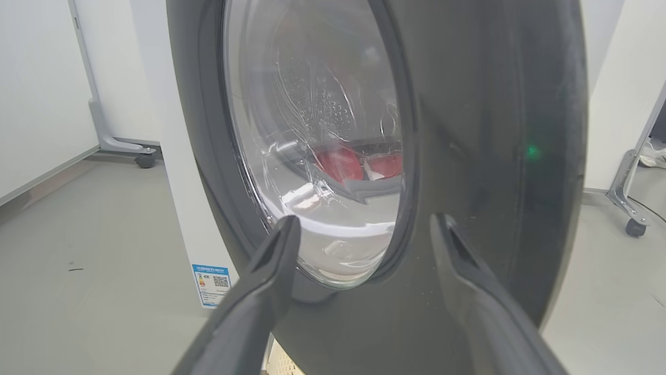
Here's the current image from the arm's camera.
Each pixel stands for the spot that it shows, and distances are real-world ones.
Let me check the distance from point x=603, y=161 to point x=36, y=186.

62.1 inches

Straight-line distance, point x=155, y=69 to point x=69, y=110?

28.0 inches

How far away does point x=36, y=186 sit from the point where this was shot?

33.1 inches

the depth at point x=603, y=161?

38.4 inches

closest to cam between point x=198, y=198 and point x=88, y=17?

Point x=198, y=198

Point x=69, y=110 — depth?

36.7 inches

